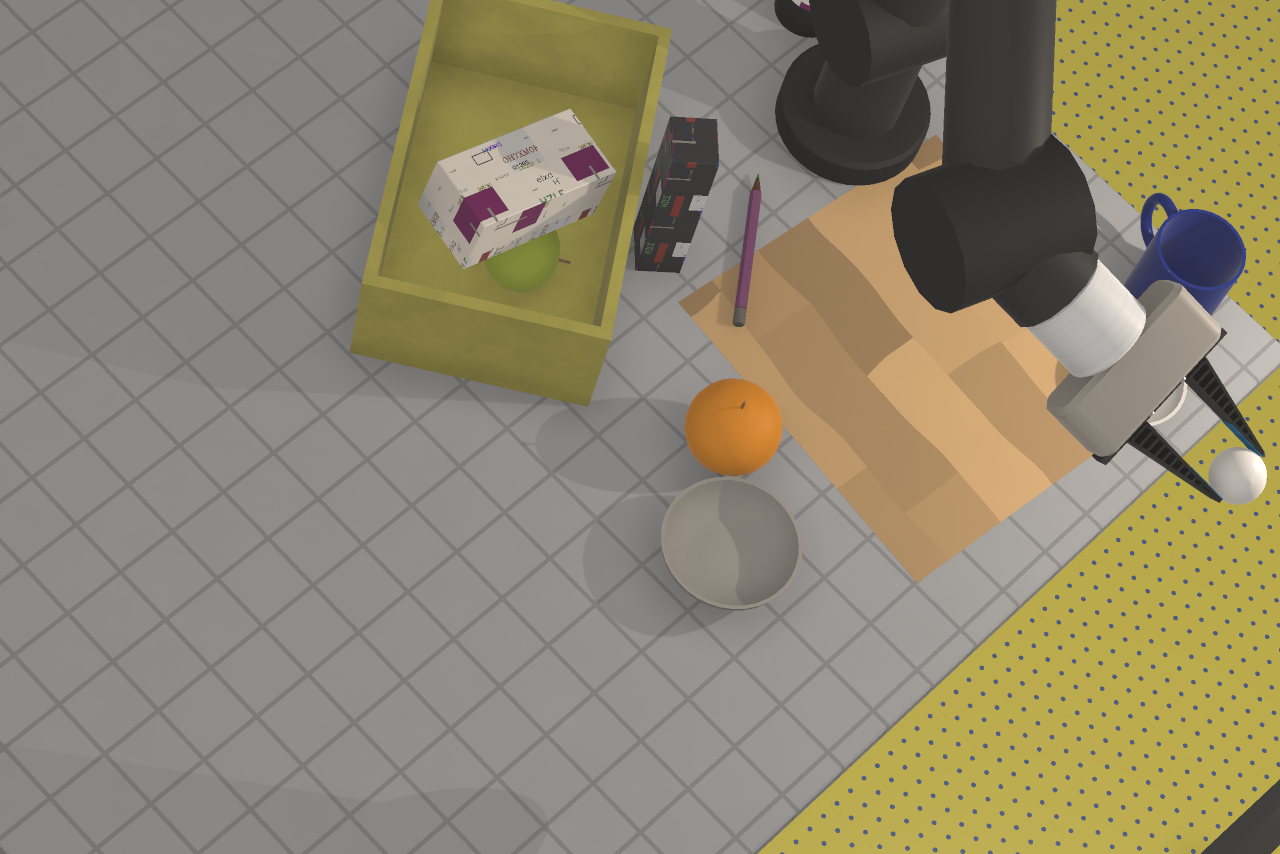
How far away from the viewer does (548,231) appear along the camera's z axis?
248.7cm

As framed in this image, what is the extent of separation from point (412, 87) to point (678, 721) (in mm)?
554

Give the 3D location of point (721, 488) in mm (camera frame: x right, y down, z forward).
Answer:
(66, 50, 2468)

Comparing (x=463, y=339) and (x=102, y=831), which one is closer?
(x=102, y=831)

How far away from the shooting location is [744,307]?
8.391 ft

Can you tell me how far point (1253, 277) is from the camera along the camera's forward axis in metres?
3.663

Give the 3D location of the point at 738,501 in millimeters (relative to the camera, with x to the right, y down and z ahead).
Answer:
(80, 60, 2475)

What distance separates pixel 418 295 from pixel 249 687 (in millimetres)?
331

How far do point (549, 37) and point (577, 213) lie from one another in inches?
6.58

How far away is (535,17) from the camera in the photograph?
8.316ft

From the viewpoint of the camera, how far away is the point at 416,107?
96.87 inches

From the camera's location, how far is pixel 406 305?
2.403 m

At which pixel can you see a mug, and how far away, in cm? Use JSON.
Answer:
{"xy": [1188, 253], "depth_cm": 262.9}

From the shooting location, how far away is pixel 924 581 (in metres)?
2.485

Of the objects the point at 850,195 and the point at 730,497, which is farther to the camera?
the point at 850,195

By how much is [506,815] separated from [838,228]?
0.608 meters

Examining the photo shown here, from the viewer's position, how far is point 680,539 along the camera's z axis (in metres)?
2.457

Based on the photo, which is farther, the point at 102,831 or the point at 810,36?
the point at 810,36
